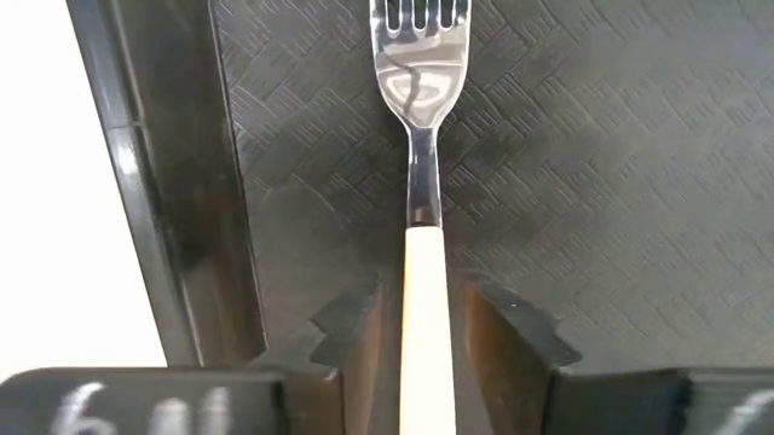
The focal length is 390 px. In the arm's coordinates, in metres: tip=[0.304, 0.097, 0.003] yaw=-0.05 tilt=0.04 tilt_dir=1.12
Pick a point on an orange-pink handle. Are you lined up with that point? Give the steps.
Orange-pink handle: pixel (423, 314)
Spot straight below the gripper: (426, 289)
Gap right in the image: about -0.002 m
Gap up in the image: about -0.001 m
Image right, in the arm's axes = (cos(yaw), sin(yaw)) = (cos(-0.05), sin(-0.05)) = (0.999, -0.050)
Image up, in the arm's axes = (-sin(yaw), cos(yaw)) = (0.050, 0.999)
Move = gap right * image right + gap up * image up = -0.002 * (0.999, -0.050) + (-0.001) * (0.050, 0.999) = (-0.002, -0.001) m
Goal = tip + move = (0.304, 0.097) + (-0.002, -0.001) = (0.302, 0.096) m
Length of the move = sqrt((-0.002)^2 + (-0.001)^2) = 0.002 m
Lined up (within 0.02 m)? 0.002 < 0.02, so yes
